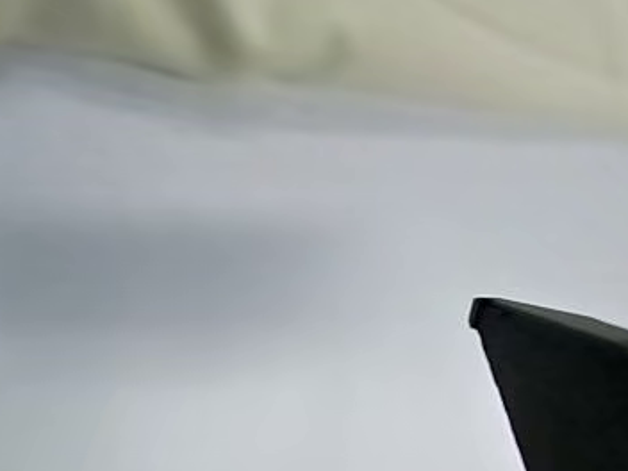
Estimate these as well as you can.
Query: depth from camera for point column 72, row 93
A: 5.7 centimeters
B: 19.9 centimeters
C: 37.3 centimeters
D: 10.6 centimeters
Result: D
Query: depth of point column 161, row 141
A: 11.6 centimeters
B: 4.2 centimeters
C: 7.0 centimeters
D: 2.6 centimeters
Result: A
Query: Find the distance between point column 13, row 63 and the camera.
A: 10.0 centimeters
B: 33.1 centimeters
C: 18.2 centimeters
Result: A
